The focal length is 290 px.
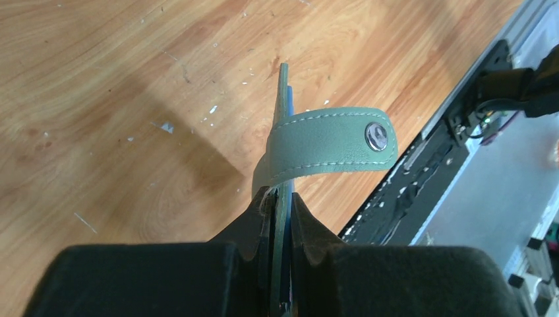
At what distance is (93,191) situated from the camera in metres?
0.211

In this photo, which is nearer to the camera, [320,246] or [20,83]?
[320,246]

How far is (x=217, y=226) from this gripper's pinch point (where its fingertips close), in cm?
13.9

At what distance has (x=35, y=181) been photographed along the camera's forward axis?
19.3 cm

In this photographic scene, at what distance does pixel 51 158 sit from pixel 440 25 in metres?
0.465

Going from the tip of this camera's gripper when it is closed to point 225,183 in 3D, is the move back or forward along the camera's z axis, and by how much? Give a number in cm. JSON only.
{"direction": "forward", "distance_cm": 11.5}

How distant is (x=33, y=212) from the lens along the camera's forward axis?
19.5 cm

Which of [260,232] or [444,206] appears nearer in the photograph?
[260,232]

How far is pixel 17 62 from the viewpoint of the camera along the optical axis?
0.590 feet

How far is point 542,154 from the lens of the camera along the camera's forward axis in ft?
2.144

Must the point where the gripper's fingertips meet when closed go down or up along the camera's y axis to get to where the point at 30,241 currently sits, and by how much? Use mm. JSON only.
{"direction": "down", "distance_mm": 37}

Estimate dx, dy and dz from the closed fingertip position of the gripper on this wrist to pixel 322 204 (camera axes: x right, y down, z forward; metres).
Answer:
(0.044, 0.031, 0.179)

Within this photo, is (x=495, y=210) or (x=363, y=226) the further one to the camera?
(x=495, y=210)

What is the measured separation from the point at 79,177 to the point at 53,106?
0.170 feet

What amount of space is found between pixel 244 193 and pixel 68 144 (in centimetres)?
14.5

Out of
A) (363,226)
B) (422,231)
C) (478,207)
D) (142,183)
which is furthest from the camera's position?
(478,207)

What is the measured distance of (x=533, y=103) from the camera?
1.254ft

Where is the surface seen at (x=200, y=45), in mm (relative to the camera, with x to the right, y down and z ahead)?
(-69, -96, 234)

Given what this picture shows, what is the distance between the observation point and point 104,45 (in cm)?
20.1

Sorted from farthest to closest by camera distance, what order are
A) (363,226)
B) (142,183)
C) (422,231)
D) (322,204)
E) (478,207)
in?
(478,207)
(422,231)
(363,226)
(322,204)
(142,183)

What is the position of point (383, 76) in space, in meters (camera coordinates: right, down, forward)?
(0.122, -0.104, 0.348)

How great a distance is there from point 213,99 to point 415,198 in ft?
1.063

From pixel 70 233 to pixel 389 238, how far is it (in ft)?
1.197

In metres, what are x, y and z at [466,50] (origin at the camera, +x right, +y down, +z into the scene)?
(0.279, -0.170, 0.431)

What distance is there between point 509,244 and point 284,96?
0.752 metres

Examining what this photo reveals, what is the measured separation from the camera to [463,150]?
1.524ft

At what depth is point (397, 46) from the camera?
1.156 feet
